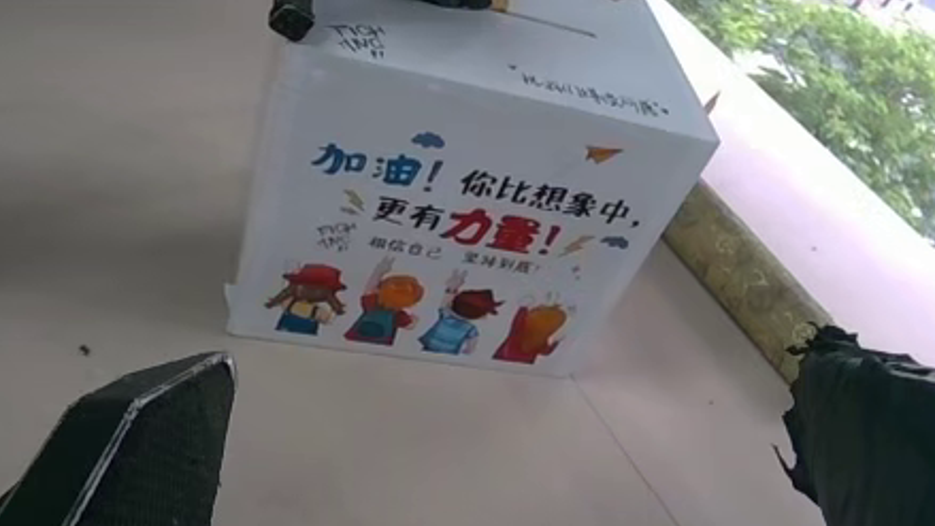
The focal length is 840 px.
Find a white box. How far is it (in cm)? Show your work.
Pixel: (482, 160)
Endpoints: (265, 123), (681, 204)
Span in pixels = sqrt((681 - 265)^2 + (204 - 123)^2) = 424 px
Real span: about 17.9 cm
Distance = focal length * real span / span in pixels = 840 * 17.9 / 424 = 35.5 cm
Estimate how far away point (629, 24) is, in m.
0.391
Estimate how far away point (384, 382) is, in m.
0.394
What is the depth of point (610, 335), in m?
0.465
